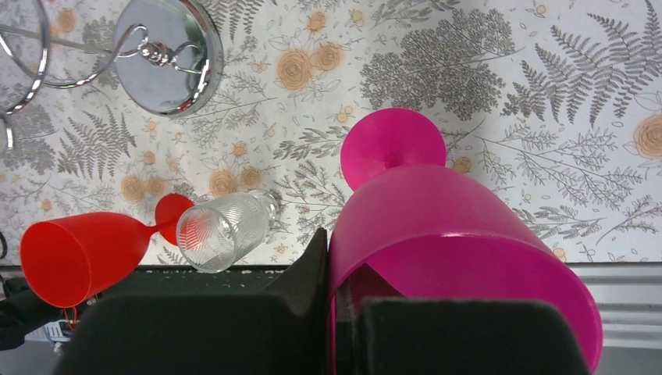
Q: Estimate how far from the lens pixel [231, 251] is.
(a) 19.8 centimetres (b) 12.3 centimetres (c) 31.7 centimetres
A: c
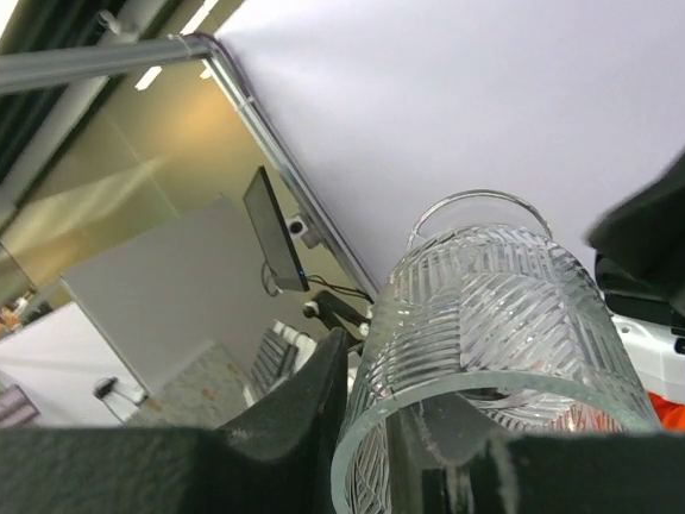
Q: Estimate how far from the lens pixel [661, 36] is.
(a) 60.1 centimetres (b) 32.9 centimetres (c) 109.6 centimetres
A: a
